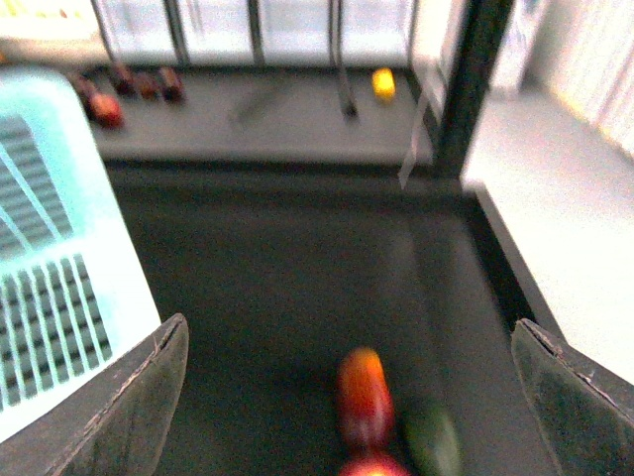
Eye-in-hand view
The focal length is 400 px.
1. Which is farther out, point (380, 454) or point (569, 355)?
Point (380, 454)
2. what is distance between point (569, 355) and point (380, 454)
Report lengths in centimeters.
29.6 centimeters
3. For this image, determine the depth of point (69, 408). Report lengths in centimeters.
6.7 centimeters
